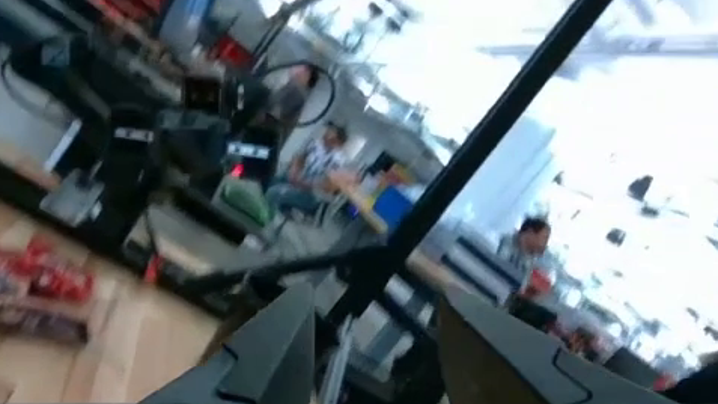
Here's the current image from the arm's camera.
Report the depth value at point (634, 312).
[a] 4.28 m
[b] 2.40 m

a

I need to know which is nearer the camera, point (514, 391) or point (635, 88).
[a] point (514, 391)
[b] point (635, 88)

a

Measured from the camera, is point (545, 128) farther than point (216, 281)?
[a] Yes
[b] No

a

At what distance from the camera does point (628, 157) appear?
[a] 4.44 m
[b] 2.10 m
[c] 3.05 m
[d] 6.46 m

a

is point (646, 70) closer than 6.5 m to the camera
[a] Yes
[b] No

a

